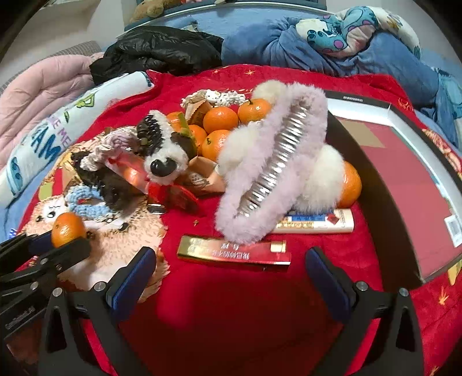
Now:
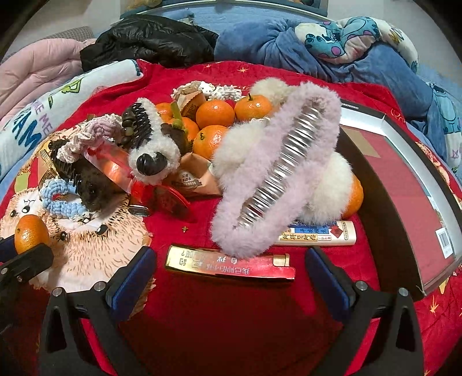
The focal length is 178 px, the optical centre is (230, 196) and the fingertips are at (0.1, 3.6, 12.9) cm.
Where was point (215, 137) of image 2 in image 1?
[220, 141]
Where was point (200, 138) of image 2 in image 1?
[207, 143]
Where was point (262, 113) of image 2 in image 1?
[262, 115]
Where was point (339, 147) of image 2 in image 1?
[331, 140]
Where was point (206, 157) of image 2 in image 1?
[212, 159]
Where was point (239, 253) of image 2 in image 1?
[239, 239]
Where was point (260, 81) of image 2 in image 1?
[260, 85]
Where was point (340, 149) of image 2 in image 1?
[333, 142]
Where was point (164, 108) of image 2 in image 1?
[175, 117]
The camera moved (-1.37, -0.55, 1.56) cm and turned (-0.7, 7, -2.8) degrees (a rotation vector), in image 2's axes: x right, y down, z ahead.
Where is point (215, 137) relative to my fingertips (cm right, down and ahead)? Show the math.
Match in image 1: (220, 141)
Lens distortion: small
Without the rotation = (220, 141) rotated by (0.7, -7, 2.8) degrees = (201, 137)
Shift in x = 201 - 215 = -14 px
Pixels from centre = 201 - 230 = -29 px
Depth = (focal length * move right - pixels from centre * move ahead) / shift = (178 * (-1.37) - (-29) * 1.56) / (-14) = (-243.86 - (-45.24)) / (-14) = -198.62 / (-14) = 14.2 cm
Right of the camera ≈ -1.2 cm
Down from the camera ≈ -4.9 cm
Offset = (right, down, depth) - fingertips = (-1.2, -4.9, 14.2) - (0.1, 3.6, 12.9) = (-1.3, -8.5, 1.3) cm
Would the fingertips close on that exact spot? no
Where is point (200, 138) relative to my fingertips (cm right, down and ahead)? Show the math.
Match in image 1: (207, 143)
Lens distortion: small
Without the rotation = (207, 143) rotated by (0.7, -7, 2.8) degrees = (187, 138)
Shift in x = 187 - 200 = -13 px
Pixels from centre = 187 - 230 = -43 px
Depth = (focal length * move right - pixels from centre * move ahead) / shift = (178 * (-1.37) - (-43) * 1.56) / (-13) = (-243.86 - (-67.08)) / (-13) = -176.78 / (-13) = 13.6 cm
Right of the camera ≈ -2.4 cm
Down from the camera ≈ -4.6 cm
Offset = (right, down, depth) - fingertips = (-2.4, -4.6, 13.6) - (0.1, 3.6, 12.9) = (-2.5, -8.2, 0.7) cm
Would the fingertips close on that exact spot? no
